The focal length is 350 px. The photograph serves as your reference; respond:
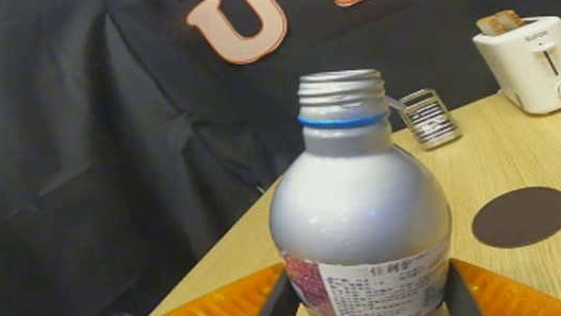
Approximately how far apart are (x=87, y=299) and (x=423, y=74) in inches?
48.45

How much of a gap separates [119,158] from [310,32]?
799 millimetres

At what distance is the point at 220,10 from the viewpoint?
0.996 metres

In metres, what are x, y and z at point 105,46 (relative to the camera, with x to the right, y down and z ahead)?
(-0.720, -0.482, 1.191)

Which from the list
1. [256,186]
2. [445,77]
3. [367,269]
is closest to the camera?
[367,269]

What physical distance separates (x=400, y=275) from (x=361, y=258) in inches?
0.62

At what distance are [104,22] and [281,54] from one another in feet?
2.653

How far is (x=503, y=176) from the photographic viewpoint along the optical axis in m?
0.359

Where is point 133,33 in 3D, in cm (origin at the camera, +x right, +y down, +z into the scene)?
(-60.7, -53.8, 120.5)

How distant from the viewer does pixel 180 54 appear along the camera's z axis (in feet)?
3.924

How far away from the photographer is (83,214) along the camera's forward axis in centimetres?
97.1

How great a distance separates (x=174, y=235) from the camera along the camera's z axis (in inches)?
48.17

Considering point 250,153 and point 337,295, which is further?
point 250,153

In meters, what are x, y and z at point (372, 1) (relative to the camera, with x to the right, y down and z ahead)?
(0.210, -0.445, 0.757)

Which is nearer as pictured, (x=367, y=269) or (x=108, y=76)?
(x=367, y=269)

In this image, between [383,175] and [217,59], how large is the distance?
1133 mm

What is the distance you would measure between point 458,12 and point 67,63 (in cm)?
126.2

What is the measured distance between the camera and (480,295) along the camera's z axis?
0.317ft

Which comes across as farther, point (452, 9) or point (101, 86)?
point (101, 86)

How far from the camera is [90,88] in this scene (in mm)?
1102

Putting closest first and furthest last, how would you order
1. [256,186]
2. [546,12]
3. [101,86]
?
[546,12] → [101,86] → [256,186]

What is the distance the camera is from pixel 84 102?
1.078 metres

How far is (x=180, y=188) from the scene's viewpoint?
1.295 metres
